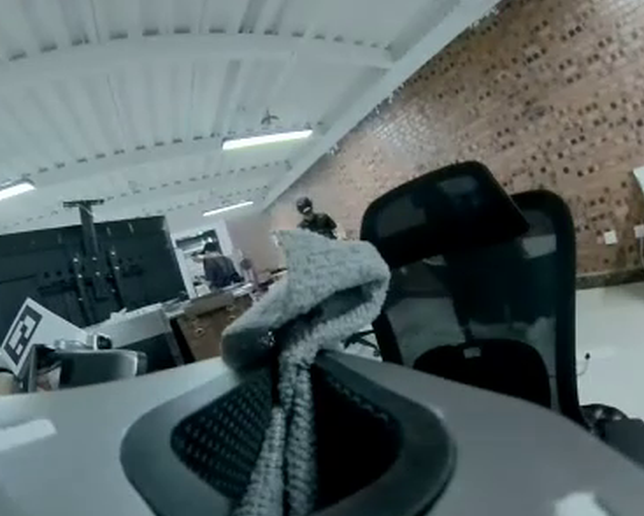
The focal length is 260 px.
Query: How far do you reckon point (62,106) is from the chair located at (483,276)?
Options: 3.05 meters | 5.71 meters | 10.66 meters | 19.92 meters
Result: 3.05 meters
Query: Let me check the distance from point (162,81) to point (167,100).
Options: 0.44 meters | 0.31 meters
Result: 0.31 meters
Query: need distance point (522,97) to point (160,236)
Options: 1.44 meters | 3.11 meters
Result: 3.11 meters
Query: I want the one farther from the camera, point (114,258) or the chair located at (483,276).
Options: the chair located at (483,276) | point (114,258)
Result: point (114,258)
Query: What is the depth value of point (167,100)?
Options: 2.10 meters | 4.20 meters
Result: 2.10 meters
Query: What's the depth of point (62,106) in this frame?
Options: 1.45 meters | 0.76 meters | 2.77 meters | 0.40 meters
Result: 1.45 meters
